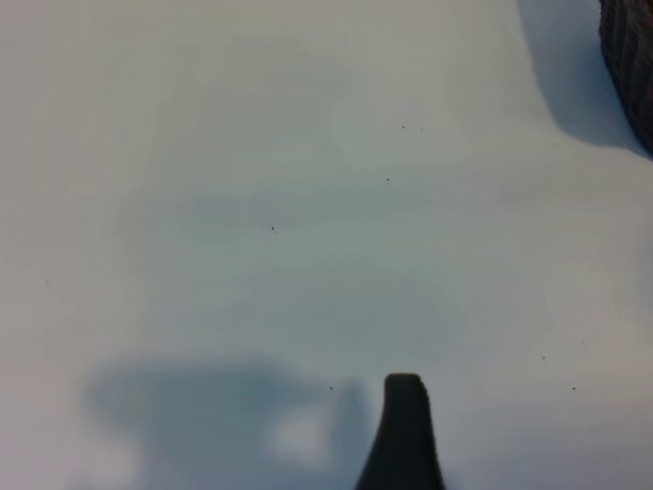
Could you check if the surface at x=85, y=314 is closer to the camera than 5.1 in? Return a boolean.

false

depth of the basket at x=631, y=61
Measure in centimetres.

35.7 cm

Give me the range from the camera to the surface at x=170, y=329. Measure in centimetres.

30.6 cm

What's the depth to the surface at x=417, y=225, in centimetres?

33.1 cm

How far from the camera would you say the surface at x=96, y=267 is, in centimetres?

32.7 cm

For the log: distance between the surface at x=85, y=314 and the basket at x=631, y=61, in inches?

15.2 in

